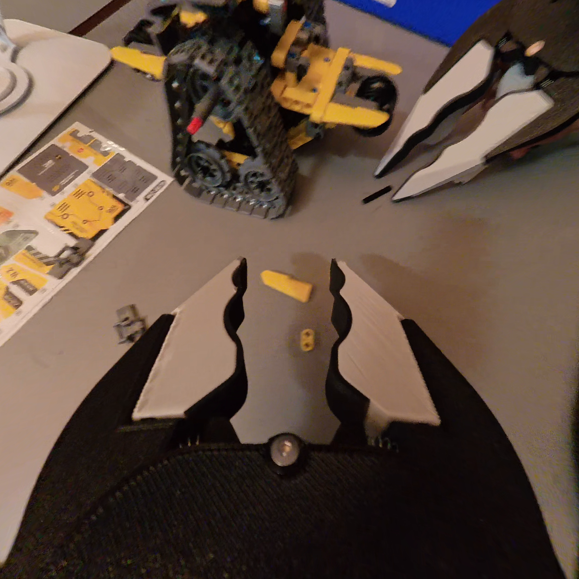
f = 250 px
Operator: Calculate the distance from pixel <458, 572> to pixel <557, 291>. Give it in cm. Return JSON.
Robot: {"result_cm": 25}
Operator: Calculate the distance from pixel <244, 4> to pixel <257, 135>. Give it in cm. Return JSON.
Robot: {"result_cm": 6}
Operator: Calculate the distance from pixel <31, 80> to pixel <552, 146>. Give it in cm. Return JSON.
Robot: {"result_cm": 54}
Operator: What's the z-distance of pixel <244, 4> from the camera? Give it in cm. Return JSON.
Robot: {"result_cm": 13}
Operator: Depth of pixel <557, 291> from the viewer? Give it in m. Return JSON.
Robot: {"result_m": 0.20}
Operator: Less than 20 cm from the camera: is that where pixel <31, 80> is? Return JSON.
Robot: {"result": false}
